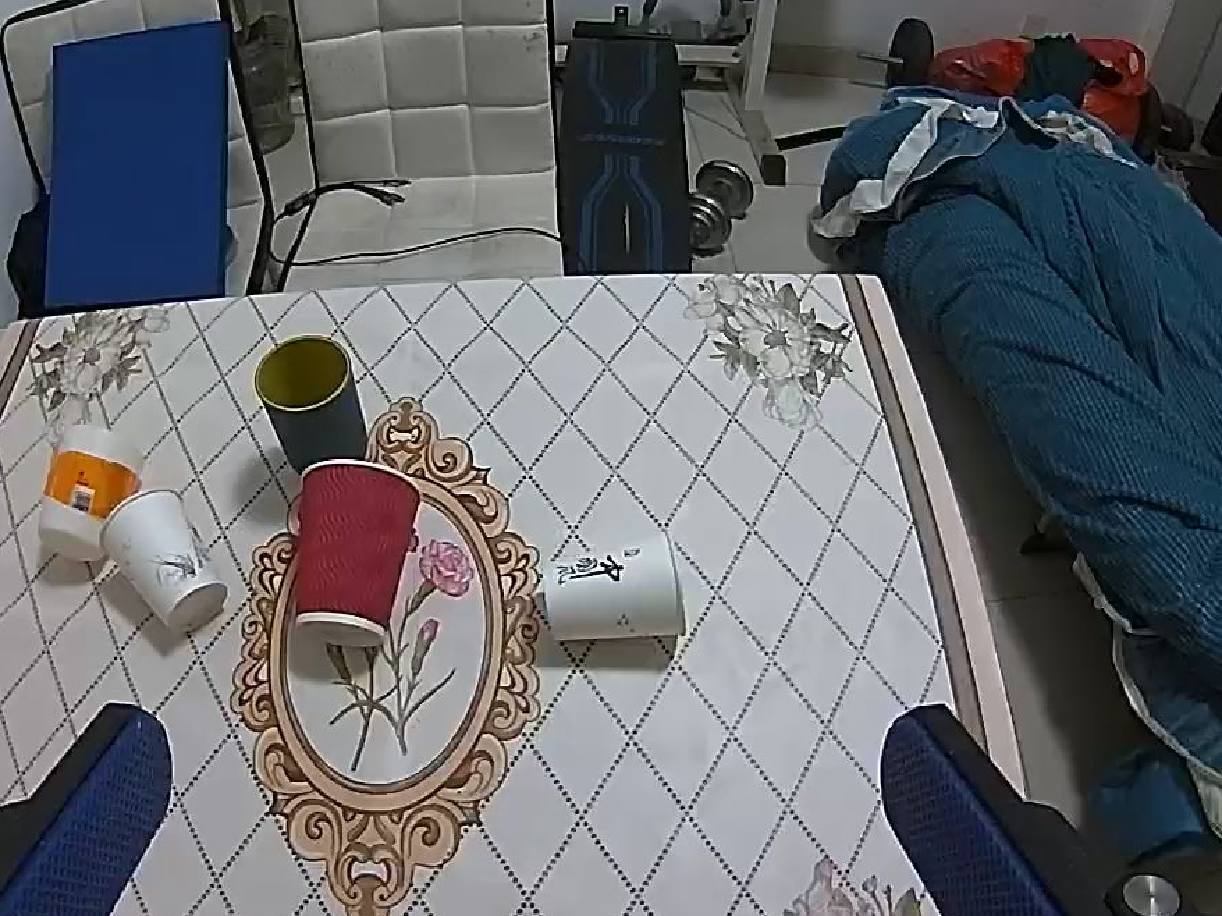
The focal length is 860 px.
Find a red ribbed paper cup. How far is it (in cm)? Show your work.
Location: (352, 549)
Endpoints: (341, 641), (362, 462)
Apparent size = sqrt((362 - 341)^2 + (641 - 462)^2) = 180 px
True size ≈ 11.9 cm
Distance = focal length * true size / apparent size = 860 * 11.9 / 180 = 56.9 cm
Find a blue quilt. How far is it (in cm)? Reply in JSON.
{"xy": [1158, 468], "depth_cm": 99.5}
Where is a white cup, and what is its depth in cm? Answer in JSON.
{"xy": [169, 578], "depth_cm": 55.0}
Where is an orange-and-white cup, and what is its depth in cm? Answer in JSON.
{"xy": [88, 490], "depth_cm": 58.3}
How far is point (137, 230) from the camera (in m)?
1.128
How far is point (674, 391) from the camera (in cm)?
70.3
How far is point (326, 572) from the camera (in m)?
0.542
